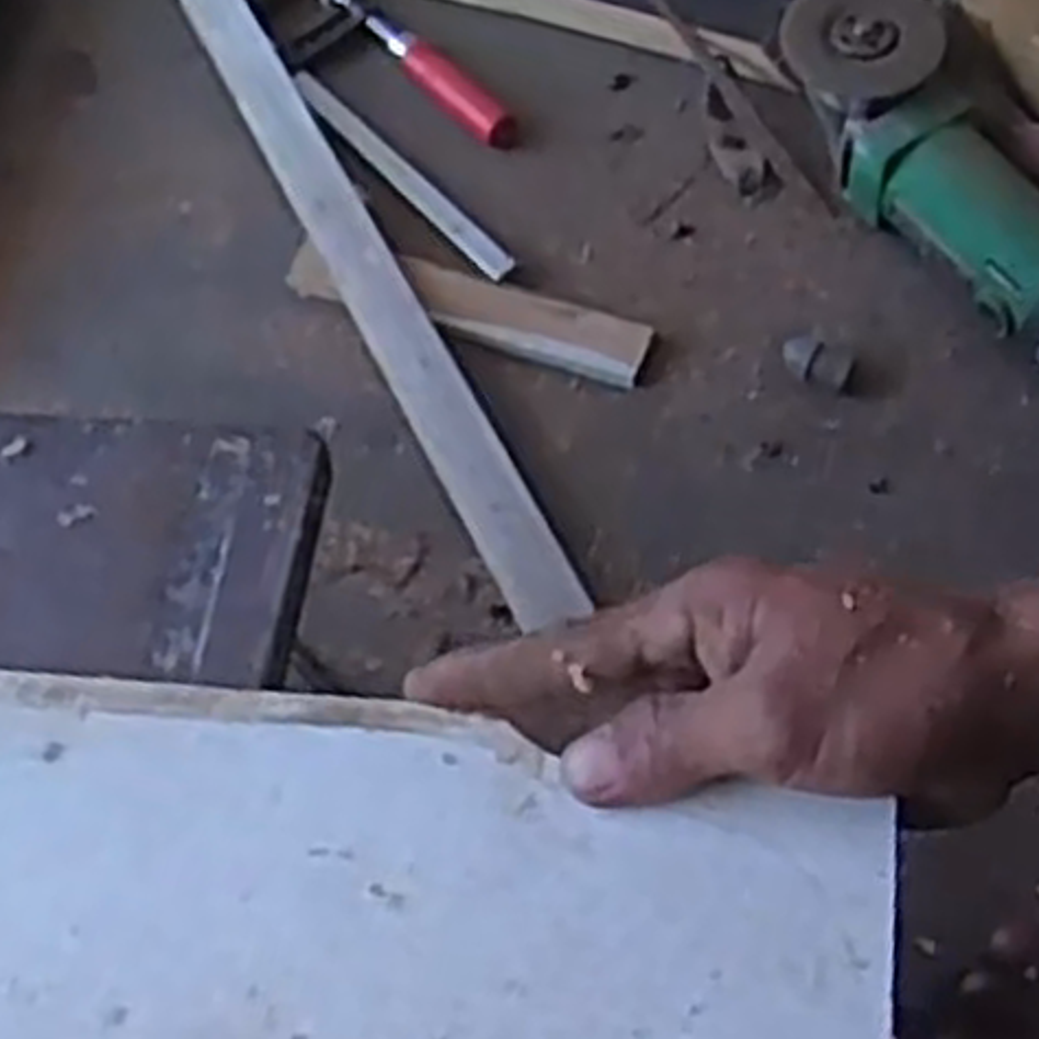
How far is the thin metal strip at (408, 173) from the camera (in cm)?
86.5
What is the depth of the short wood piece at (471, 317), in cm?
82.3
